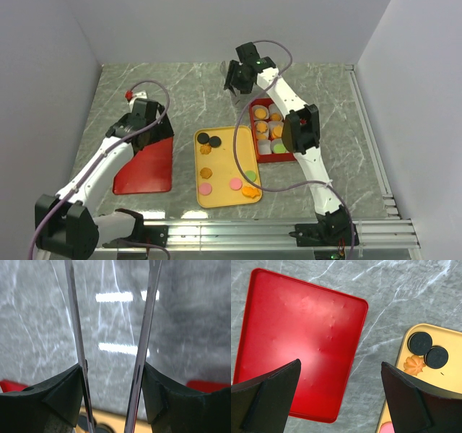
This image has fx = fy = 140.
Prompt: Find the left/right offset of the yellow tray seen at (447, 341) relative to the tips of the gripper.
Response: 8 in right.

